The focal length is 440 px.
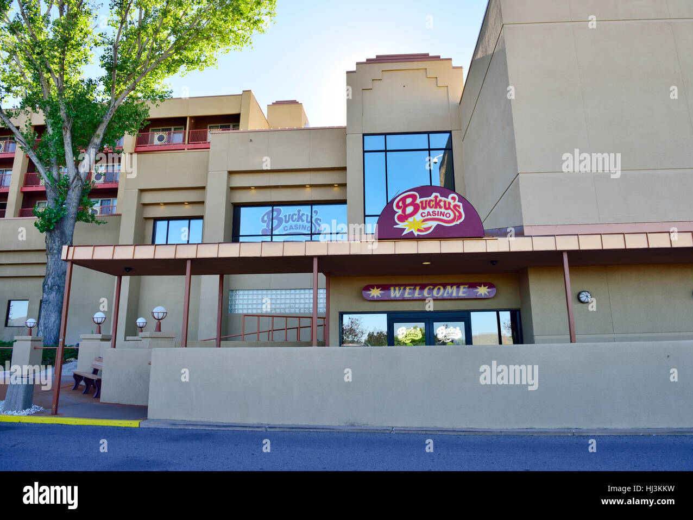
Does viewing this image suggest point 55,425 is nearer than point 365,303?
Yes

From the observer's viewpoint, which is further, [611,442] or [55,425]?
[55,425]

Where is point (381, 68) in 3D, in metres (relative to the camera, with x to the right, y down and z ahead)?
(1.33, -7.24, 16.70)

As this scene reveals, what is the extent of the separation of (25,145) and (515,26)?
63.7 ft

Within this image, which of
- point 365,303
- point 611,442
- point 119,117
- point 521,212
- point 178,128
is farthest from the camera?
point 178,128

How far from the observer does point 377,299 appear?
1213 cm

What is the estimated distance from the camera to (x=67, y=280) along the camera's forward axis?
987 cm

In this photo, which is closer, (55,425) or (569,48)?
(55,425)

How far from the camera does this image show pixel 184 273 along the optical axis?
38.2ft

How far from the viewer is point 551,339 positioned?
1033cm

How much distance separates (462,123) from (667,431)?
11.7 metres

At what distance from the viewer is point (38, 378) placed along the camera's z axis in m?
11.3

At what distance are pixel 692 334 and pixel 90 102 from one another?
874 inches

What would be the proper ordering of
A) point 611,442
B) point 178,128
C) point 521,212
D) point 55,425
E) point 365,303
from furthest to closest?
point 178,128 → point 365,303 → point 521,212 → point 55,425 → point 611,442

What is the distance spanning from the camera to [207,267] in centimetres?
1085

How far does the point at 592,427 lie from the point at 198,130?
24.0m

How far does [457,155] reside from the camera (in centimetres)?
1600

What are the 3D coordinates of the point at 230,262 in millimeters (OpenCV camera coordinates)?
(-2646, 49, 10029)

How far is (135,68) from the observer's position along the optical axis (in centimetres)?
1916

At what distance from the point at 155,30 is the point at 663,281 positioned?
20926mm

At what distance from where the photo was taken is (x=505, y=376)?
8.00 meters

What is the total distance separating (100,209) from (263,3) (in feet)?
52.8

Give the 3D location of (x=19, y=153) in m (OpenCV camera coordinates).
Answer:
(-20.06, -6.53, 27.13)
